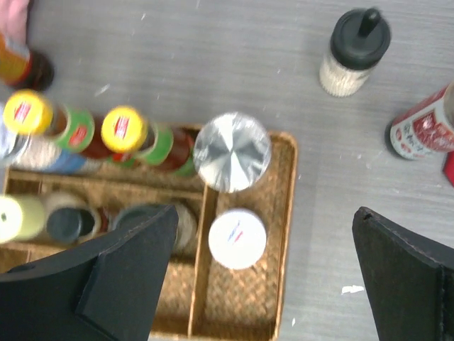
the white-lidded jar at 237,232 → the tray at 220,303 length: 6 inches
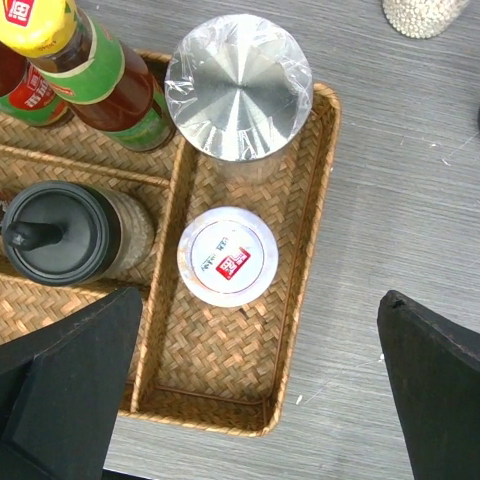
the white-lidded jar at 226,247 → the pale yellow lid at 31,24 length: 6 inches
